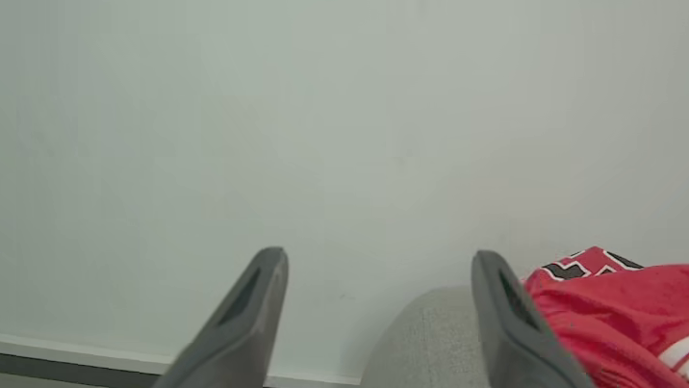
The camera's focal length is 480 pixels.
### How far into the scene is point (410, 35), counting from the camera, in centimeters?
The distance between the lens and point (410, 35) is 51.5 cm.

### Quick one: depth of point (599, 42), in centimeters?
Looking through the camera, point (599, 42) is about 50.3 cm away.

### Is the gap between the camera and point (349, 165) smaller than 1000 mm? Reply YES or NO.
YES

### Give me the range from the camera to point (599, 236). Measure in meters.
Measured from the camera, point (599, 236) is 0.584 m away.

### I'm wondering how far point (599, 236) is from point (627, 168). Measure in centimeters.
Point (627, 168) and point (599, 236) sit about 9.4 cm from each other.

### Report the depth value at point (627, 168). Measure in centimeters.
The range from the camera to point (627, 168) is 55.1 cm.

